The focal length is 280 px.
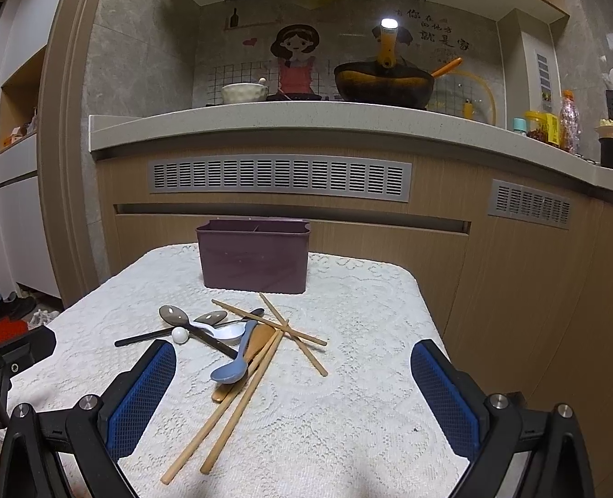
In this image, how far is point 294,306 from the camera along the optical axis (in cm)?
42.5

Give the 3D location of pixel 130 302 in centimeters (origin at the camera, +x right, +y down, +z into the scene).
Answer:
(-29.4, 8.8, 39.7)

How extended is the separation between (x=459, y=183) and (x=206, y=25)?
1.25m

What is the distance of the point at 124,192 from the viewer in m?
0.61

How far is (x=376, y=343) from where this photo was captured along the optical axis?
34.3 cm

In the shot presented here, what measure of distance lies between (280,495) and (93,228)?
2.575 ft

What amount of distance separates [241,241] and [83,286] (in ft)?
1.78

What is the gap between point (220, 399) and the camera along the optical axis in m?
0.24

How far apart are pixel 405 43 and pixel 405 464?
1.29 metres

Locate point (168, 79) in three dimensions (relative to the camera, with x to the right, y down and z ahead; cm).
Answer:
(-52.6, -66.8, 84.9)

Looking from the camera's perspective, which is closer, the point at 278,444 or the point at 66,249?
the point at 278,444

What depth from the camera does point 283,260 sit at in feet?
1.45

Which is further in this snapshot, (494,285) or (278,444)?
(494,285)

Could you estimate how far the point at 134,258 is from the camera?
675 mm

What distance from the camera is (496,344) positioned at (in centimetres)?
61.5

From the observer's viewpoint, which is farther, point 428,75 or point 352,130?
point 428,75

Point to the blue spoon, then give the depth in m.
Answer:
(232, 369), 0.261 m

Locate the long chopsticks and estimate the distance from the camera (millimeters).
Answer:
(233, 420), 217 millimeters

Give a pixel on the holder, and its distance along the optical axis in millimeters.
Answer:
(254,259), 444 millimeters

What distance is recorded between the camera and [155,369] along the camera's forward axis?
0.281 ft

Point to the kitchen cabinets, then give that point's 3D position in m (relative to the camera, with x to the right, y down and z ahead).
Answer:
(523, 291), at (0.561, 0.103, 0.556)
